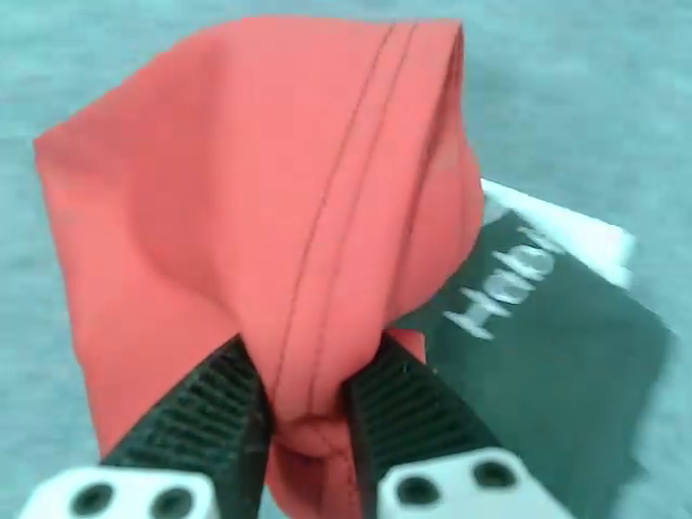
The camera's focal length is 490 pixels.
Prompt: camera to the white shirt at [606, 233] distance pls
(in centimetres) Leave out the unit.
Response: 24.6

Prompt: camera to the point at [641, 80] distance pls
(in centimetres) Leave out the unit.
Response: 26.7

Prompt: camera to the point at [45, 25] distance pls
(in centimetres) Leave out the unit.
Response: 20.6

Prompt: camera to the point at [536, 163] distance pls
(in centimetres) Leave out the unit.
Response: 25.7

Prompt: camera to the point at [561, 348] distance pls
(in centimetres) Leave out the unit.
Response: 21.8

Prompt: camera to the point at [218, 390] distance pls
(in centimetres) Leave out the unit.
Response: 9.8

